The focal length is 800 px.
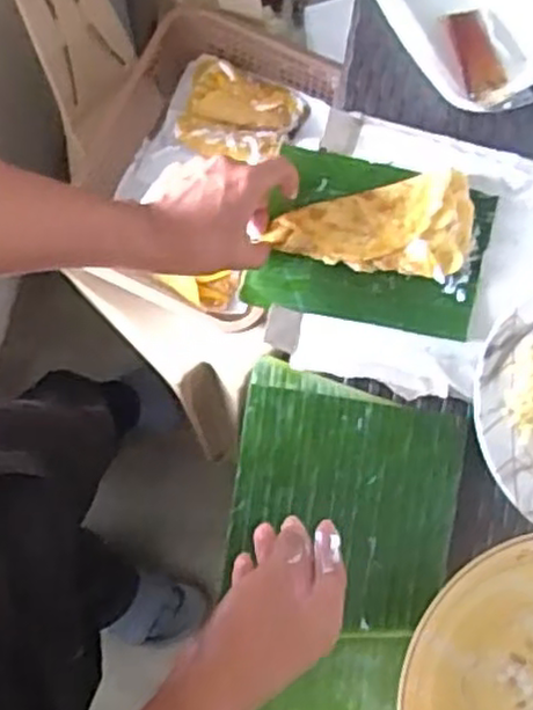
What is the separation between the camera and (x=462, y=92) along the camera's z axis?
0.653 metres

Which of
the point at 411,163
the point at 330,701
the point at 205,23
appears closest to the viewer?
the point at 330,701

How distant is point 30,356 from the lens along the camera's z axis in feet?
4.228

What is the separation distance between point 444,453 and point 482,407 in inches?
1.83

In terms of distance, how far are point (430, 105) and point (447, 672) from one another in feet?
1.444

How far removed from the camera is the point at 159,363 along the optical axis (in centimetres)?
93.7

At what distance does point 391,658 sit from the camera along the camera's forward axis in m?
0.576

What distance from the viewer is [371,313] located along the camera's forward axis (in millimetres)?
634

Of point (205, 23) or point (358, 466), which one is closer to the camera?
point (358, 466)

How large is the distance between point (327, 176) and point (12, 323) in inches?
30.36

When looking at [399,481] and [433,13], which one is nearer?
[399,481]

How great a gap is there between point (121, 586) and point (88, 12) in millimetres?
770

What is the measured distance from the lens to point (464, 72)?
0.666 meters

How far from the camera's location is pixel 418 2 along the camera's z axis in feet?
2.243

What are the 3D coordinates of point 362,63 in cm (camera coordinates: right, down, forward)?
(8.0, -24.3, 68.2)

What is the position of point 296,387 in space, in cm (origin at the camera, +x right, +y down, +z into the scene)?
(2.3, 2.6, 62.3)

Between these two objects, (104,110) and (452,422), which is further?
(104,110)

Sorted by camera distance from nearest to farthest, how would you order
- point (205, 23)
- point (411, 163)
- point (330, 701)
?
1. point (330, 701)
2. point (411, 163)
3. point (205, 23)

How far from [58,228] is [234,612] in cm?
24.2

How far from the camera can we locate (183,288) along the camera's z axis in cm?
94.7

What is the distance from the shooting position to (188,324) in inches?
35.34

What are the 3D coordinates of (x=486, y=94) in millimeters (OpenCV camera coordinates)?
(176, -207, 650)

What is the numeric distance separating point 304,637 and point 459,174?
15.32 inches
